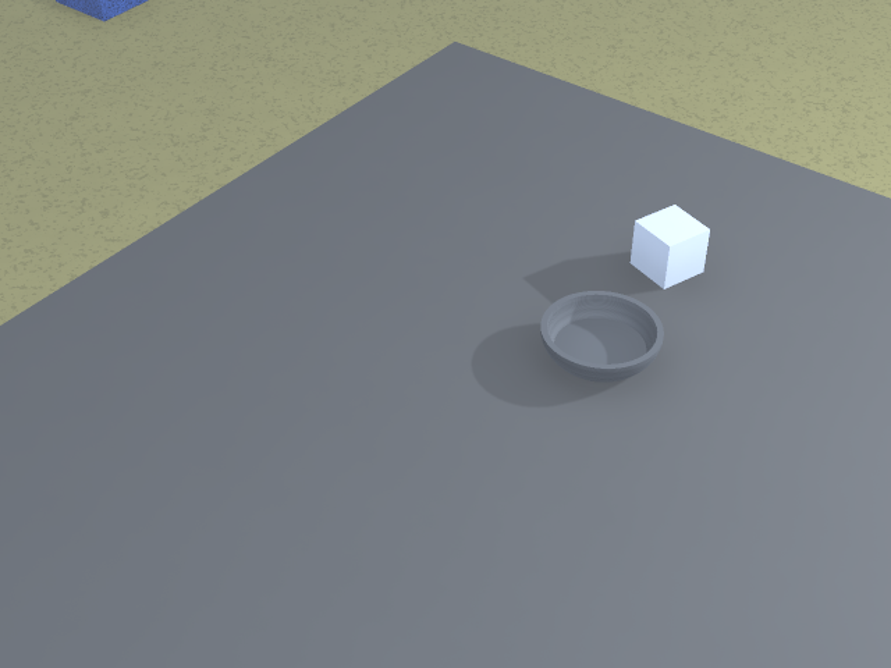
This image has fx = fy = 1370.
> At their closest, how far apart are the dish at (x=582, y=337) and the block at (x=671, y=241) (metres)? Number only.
0.045
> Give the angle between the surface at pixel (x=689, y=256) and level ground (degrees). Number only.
90
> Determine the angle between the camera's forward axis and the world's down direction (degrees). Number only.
50
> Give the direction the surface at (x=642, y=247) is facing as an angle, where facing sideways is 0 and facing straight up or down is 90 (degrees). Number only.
0
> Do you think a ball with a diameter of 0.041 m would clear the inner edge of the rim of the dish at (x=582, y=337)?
yes
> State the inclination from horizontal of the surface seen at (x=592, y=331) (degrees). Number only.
0
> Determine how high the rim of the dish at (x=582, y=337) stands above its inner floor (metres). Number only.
0.015
